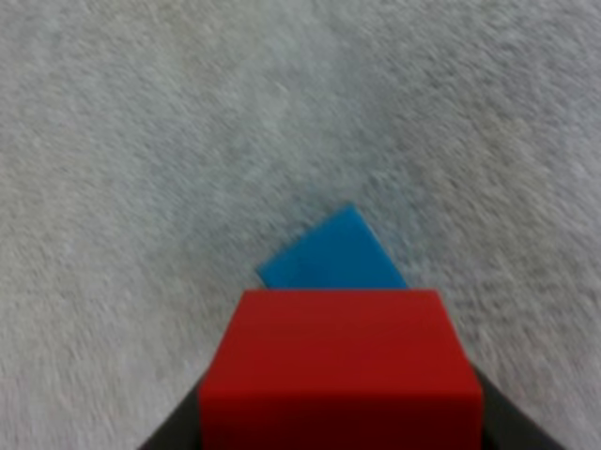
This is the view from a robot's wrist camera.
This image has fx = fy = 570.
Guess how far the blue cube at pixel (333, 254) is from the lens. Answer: 19.2 cm
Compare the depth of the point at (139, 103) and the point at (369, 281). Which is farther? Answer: the point at (139, 103)
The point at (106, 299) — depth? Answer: 22.4 cm
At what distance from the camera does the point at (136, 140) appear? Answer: 22.6 cm
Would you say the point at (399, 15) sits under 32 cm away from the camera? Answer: yes
